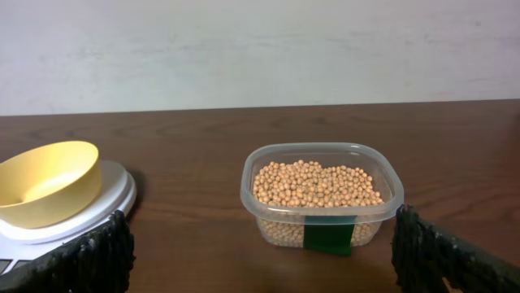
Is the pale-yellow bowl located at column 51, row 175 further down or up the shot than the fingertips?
up
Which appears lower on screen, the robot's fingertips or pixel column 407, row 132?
the robot's fingertips
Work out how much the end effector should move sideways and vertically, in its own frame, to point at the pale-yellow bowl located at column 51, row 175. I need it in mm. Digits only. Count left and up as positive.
[267, -104]
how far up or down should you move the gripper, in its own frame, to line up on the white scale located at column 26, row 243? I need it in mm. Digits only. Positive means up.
-137
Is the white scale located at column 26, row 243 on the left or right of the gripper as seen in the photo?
left
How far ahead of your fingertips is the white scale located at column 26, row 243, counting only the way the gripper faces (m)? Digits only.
0.133
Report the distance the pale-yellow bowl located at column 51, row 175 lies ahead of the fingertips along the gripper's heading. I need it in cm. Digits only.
21.6
